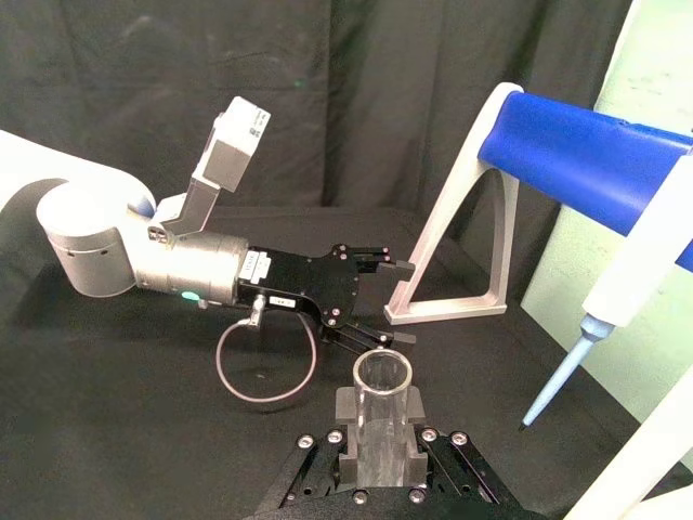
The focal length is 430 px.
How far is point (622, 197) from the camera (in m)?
0.290
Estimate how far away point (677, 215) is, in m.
0.235
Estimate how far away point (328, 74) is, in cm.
69.9
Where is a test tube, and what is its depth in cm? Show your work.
Position in the image: (381, 371)
Edges: (356, 418), (406, 418)
Span in the image = 406 - 356 = 50 px
Real span ≈ 1.6 cm
Distance from the camera = focal length · real span / span in the image = 430 · 1.6 / 50 = 13.8 cm
